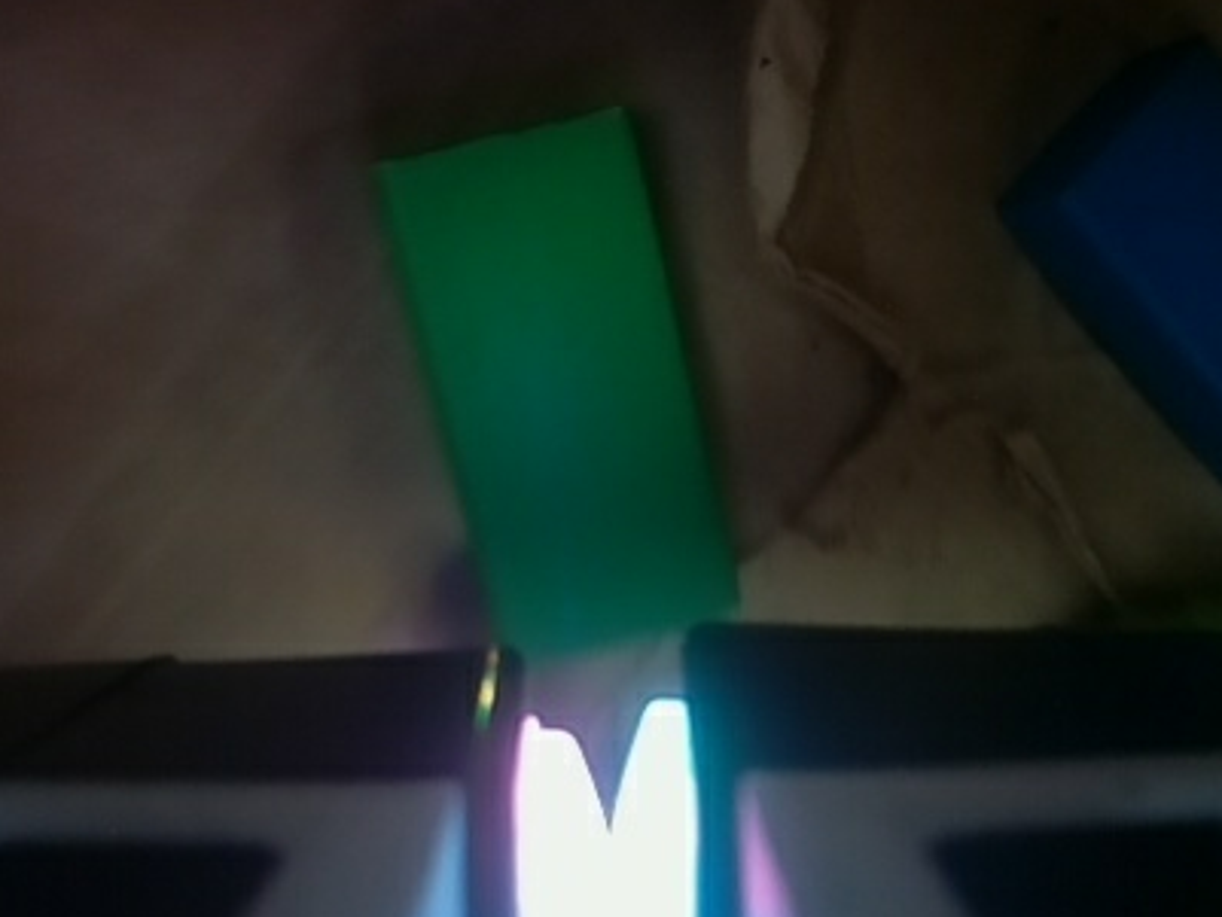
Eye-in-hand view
**Can you estimate how long the green block located at (522, 230) is?**
about 0.050 m

**Can the hand, opened 0.01 m, get around the green block located at (522, 230)? Write 1 for yes and 0 for no.**
0

**Along the viewing direction, how far away is the green block located at (522, 230)?**
about 0.094 m

